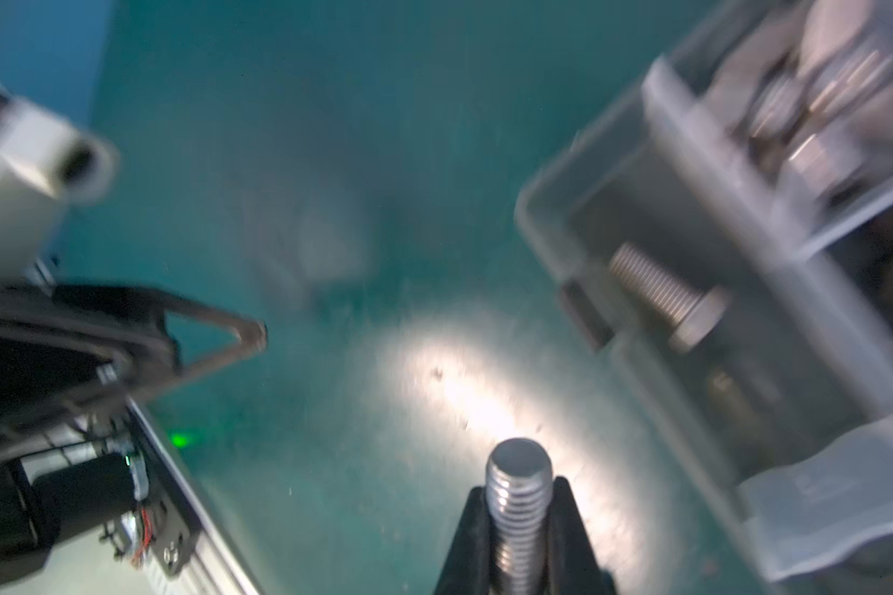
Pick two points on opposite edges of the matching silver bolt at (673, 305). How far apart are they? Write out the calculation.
Actual size ≈ 4.8 cm
Edges: (616, 277), (714, 325)
Size in the image = √((714 - 616)² + (325 - 277)²) = 109 px
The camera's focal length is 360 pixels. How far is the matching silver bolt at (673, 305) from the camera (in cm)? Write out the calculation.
Depth = focal length · actual size / size in the image = 360 · 4.8 / 109 = 15.9 cm
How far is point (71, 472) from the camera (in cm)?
33.1
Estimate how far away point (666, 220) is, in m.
0.169
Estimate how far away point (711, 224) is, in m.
0.161
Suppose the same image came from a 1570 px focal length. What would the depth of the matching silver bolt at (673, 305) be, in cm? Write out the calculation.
Depth = focal length · actual size / size in the image = 1570 · 4.8 / 109 = 69.1 cm
